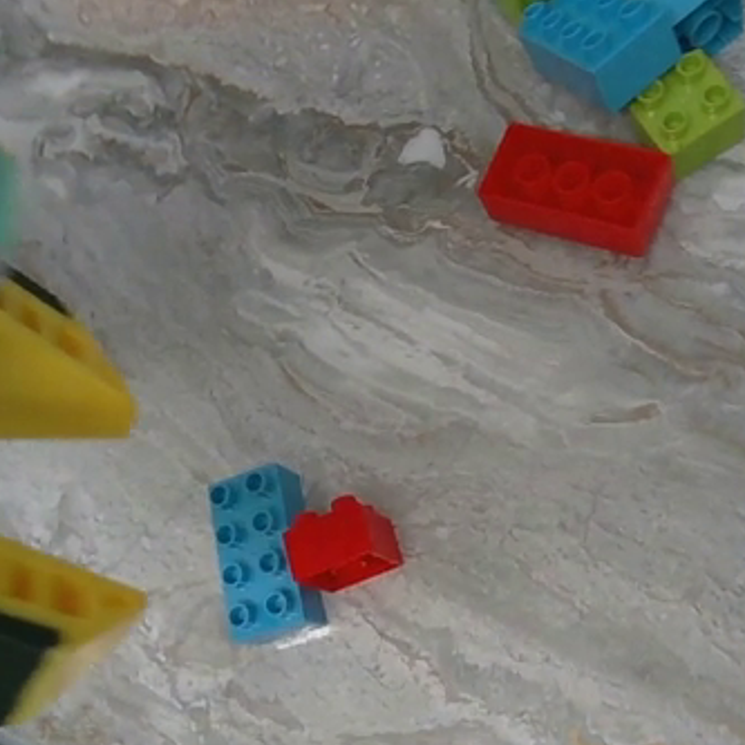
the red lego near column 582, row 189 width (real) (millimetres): 36
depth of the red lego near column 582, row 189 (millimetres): 313
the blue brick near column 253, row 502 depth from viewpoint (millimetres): 336
